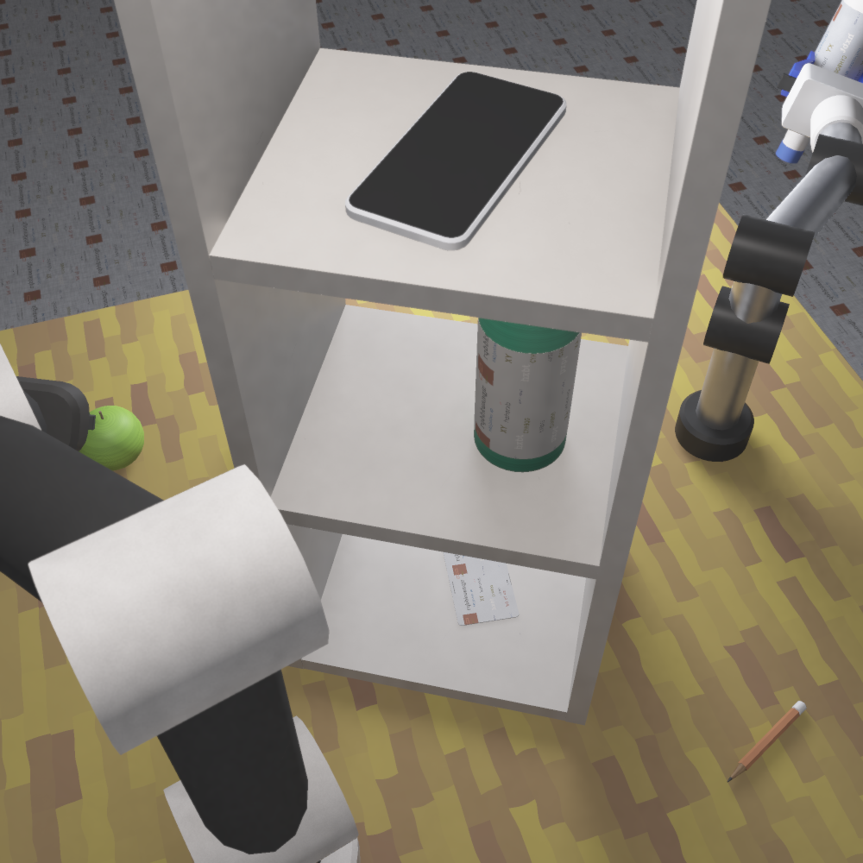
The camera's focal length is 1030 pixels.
[INFO] the pencil at (768,739) → the spot at (357,631) length: 35 centimetres
[INFO] the card at (480,589) → the phone at (456,160) length: 45 centimetres
[INFO] the spot at (64,154) → the spot at (406,541) length: 226 centimetres
[INFO] the spot at (752,721) → the spot at (799,169) length: 201 centimetres
[INFO] the spot at (740,275) → the spot at (639,526) length: 25 centimetres
[INFO] the spot at (752,721) distance to camera: 85 centimetres
